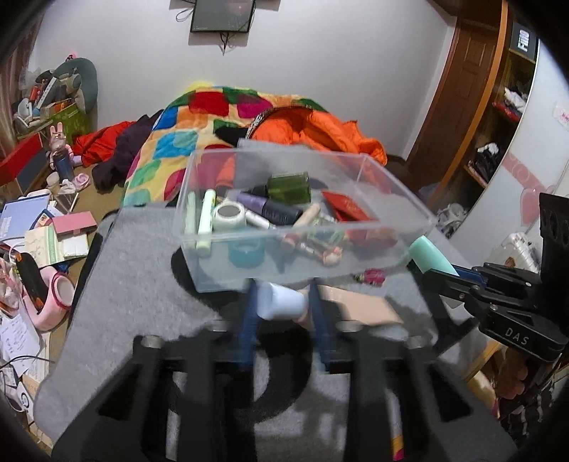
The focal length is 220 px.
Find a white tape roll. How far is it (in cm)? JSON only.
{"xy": [228, 214], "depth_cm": 24.1}
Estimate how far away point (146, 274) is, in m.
0.184
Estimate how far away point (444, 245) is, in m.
0.300
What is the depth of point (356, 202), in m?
0.336
